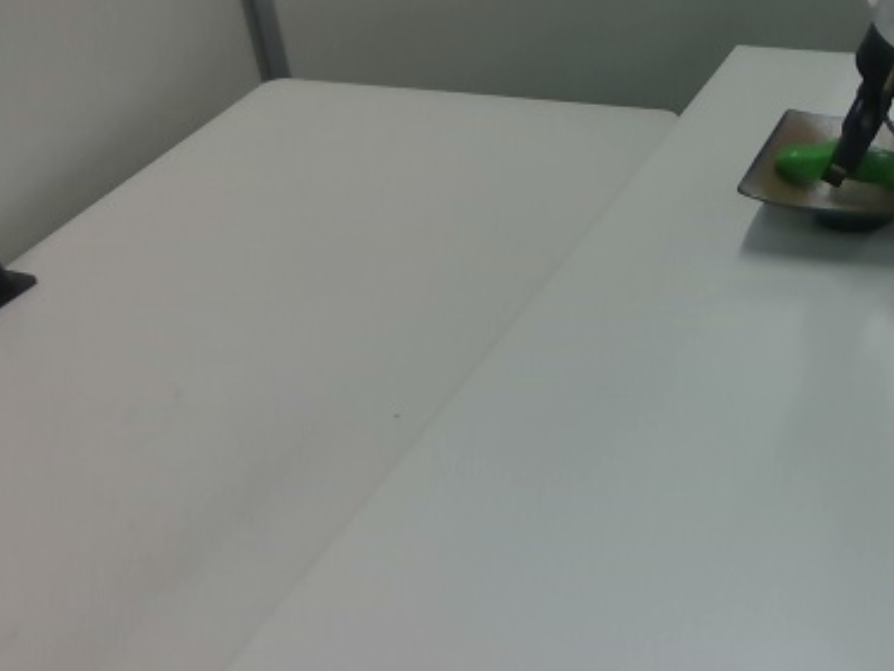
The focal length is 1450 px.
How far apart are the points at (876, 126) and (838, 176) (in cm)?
9.0
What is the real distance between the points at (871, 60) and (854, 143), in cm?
7.9
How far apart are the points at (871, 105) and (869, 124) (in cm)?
2.7
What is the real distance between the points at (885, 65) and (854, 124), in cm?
6.1
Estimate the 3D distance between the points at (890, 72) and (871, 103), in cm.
4.2
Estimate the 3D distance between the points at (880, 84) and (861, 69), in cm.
2.4
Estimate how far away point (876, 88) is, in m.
1.379
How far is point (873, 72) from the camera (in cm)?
137.1
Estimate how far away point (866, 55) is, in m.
1.371
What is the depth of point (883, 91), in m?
1.378
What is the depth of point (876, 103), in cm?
139.2
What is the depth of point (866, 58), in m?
1.372
